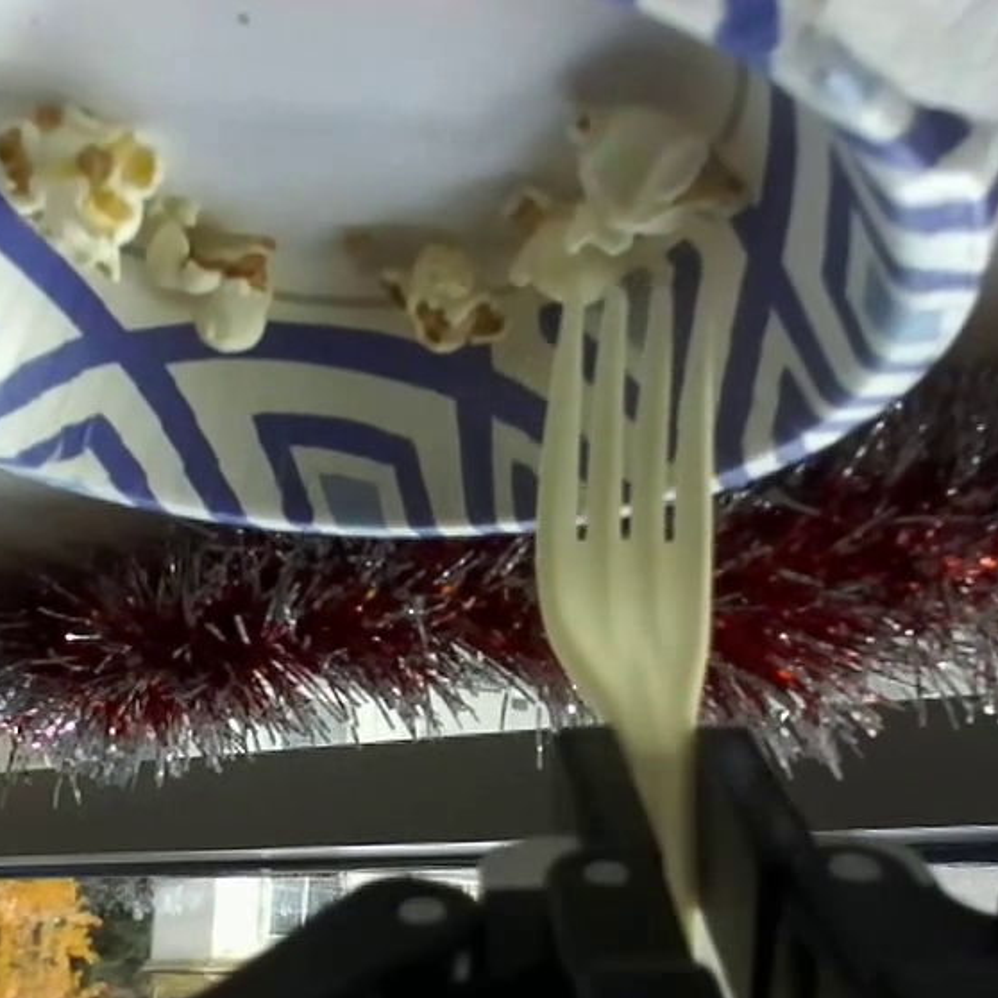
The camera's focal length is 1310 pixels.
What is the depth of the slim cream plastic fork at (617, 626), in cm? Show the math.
True size ≈ 2.1 cm
Edge pixels: (546, 626), (710, 626)
Apparent size = 710 - 546 = 164 px
Depth = focal length · true size / apparent size = 1310 · 2.1 / 164 = 16.8 cm
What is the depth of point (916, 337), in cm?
16.0
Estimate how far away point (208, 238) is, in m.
0.197
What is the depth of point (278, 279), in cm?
20.8
